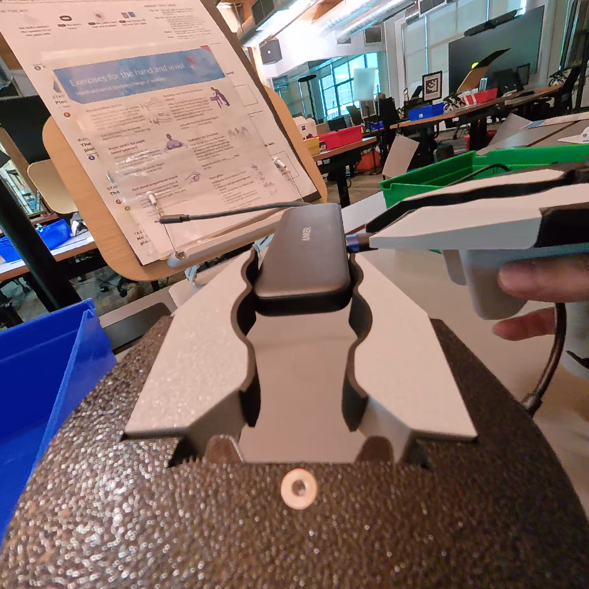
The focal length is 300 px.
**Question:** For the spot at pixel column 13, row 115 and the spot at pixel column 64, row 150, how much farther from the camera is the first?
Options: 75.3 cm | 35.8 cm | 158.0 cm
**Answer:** 75.3 cm

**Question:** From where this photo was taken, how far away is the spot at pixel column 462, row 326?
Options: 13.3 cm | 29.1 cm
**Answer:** 29.1 cm

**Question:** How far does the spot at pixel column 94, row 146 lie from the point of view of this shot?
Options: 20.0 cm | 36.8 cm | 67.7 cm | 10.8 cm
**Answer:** 36.8 cm

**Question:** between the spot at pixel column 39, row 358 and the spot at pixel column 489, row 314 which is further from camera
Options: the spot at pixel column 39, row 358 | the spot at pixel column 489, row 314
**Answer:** the spot at pixel column 39, row 358

